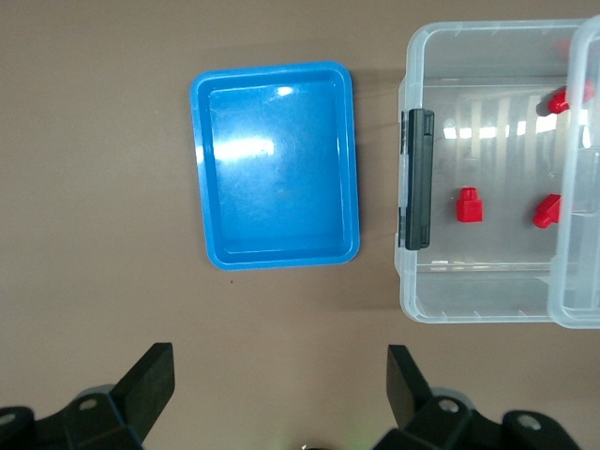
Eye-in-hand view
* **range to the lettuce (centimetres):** not in this picture
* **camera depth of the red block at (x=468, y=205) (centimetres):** 59.9
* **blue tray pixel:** (x=277, y=164)
